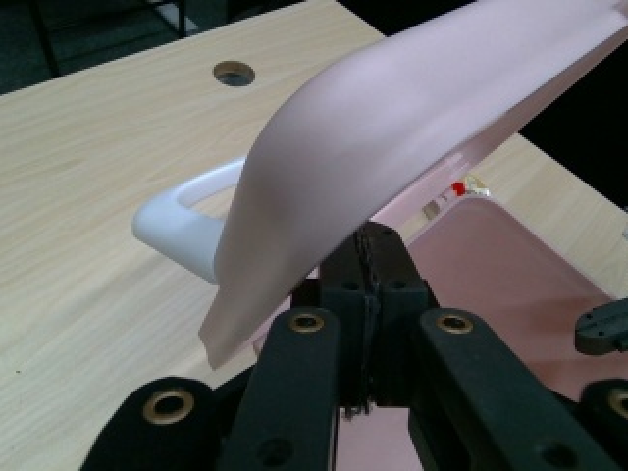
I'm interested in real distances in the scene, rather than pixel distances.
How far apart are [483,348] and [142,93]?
47.7 centimetres

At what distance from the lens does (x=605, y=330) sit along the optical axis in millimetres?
239

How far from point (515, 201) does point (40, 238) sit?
0.468m

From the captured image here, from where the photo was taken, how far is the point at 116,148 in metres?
0.409

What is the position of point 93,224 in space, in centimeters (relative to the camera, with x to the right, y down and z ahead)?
(-18.6, -0.9, 35.9)

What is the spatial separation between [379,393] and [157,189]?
0.355m

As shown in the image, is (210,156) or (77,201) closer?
(77,201)

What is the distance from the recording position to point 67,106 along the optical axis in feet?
1.399

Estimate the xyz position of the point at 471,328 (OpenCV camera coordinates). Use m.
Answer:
(0.027, 0.016, 0.071)

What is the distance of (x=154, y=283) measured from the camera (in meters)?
0.341

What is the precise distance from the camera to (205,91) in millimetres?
481

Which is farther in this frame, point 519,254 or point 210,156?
point 210,156

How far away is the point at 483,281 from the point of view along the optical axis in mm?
320

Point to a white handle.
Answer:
[177,210]

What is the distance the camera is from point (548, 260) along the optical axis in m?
0.278

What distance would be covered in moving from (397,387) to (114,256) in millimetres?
320

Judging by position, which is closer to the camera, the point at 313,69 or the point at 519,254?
the point at 519,254

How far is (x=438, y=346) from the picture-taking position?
6.6 centimetres
